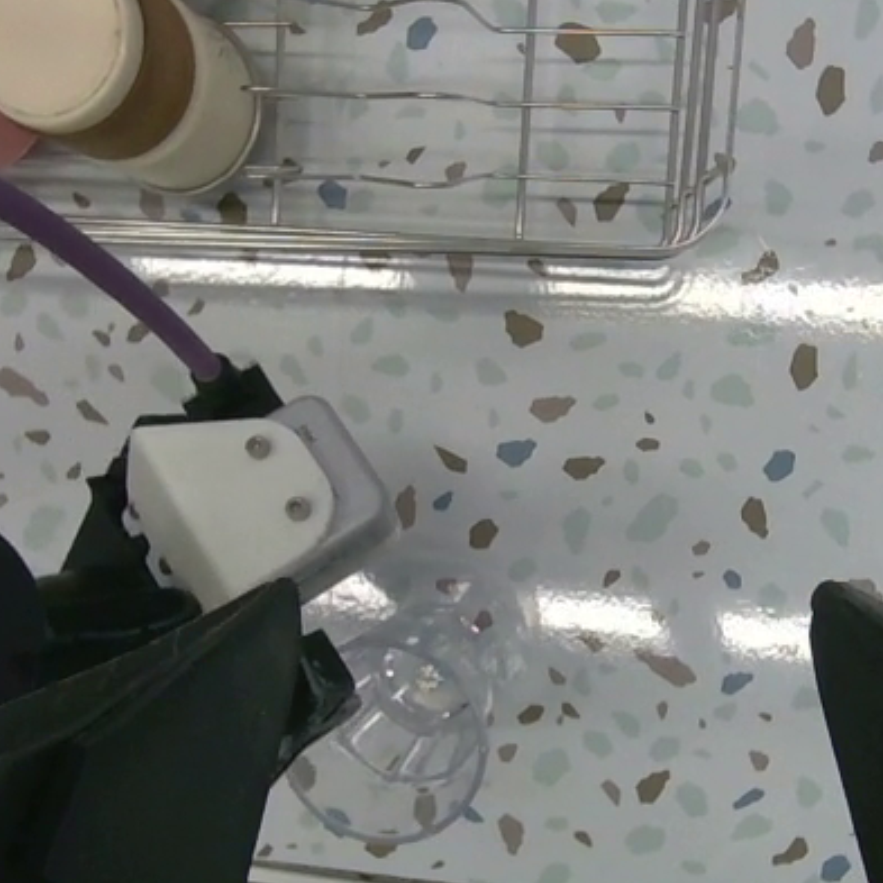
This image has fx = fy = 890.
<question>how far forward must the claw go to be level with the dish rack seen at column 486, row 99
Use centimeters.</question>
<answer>30.8</answer>
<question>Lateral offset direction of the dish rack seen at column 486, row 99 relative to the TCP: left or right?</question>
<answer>left</answer>
